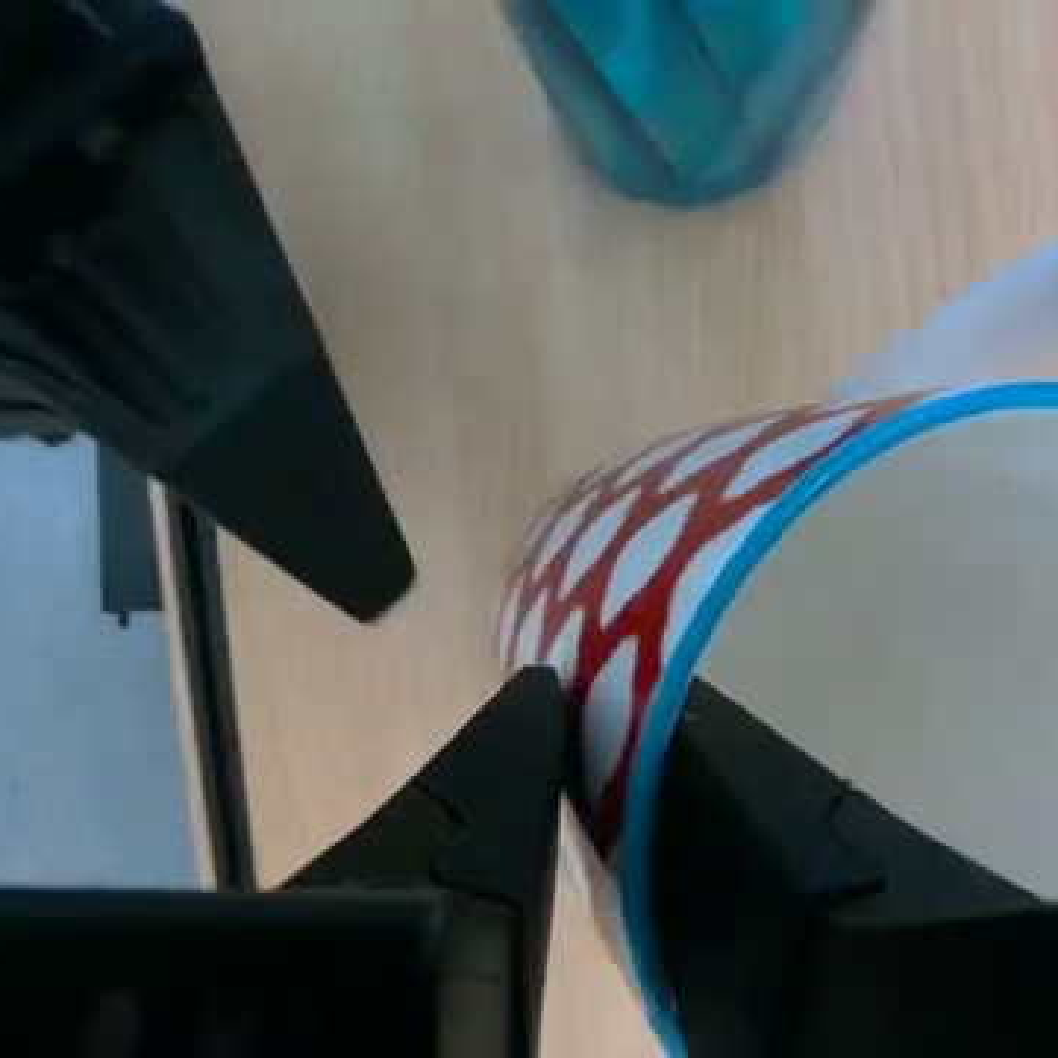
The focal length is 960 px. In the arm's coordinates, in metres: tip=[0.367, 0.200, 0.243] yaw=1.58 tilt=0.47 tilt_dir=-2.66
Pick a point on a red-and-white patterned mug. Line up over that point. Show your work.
Red-and-white patterned mug: pixel (980, 574)
Going straight down, the gripper lands at: (662, 656)
Gap right in the picture ≈ 0.044 m
Gap up in the picture ≈ 0.015 m
Picture right, in the arm's axes = (cos(yaw), sin(yaw)) = (cos(1.58), sin(1.58)) = (-0.009, 1.000)
Picture up, in the arm's axes = (-sin(yaw), cos(yaw)) = (-1.000, -0.009)
Move = gap right × picture right + gap up × picture up = 0.044 × (-0.009, 1.000) + 0.015 × (-1.000, -0.009) = (-0.015, 0.044) m
New position = tip + move = (0.367, 0.200) + (-0.015, 0.044) = (0.352, 0.244) m
Distance to move = √((-0.015)² + 0.044²) = 0.046 m
Lined up before the move (within 0.02 m)? 0.046 ≥ 0.02, so no
